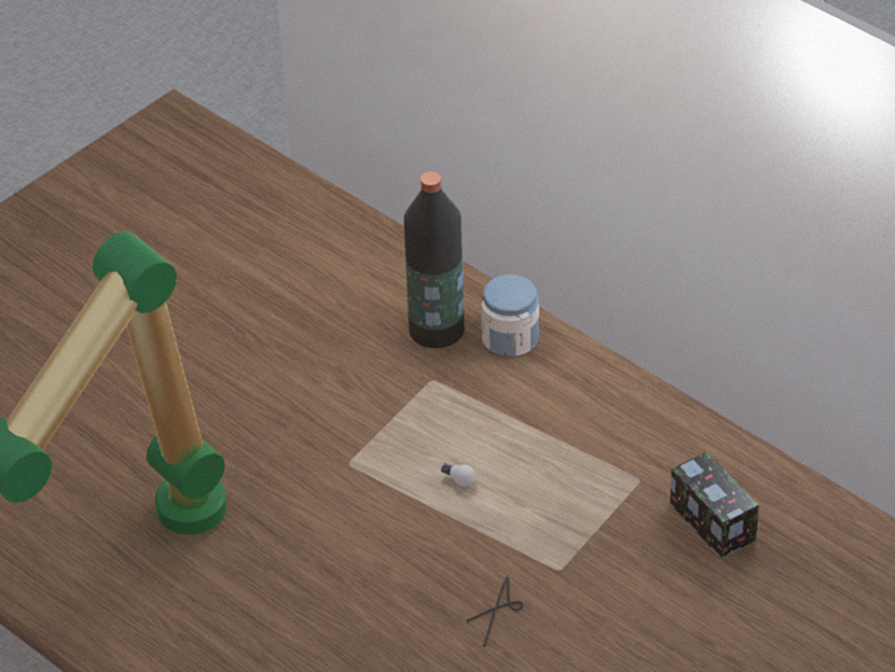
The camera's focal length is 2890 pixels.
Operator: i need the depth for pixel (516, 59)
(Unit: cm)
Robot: It's 474cm away.
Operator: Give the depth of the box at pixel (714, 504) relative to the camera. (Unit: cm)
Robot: Approximately 416cm.
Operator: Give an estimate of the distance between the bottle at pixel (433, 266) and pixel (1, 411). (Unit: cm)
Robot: Roughly 70cm.
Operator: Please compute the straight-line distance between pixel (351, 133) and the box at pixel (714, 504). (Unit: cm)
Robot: It comes to 132cm.
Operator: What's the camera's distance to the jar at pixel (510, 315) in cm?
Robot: It's about 444cm away.
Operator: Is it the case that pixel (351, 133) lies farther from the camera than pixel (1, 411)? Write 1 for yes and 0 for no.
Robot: 1
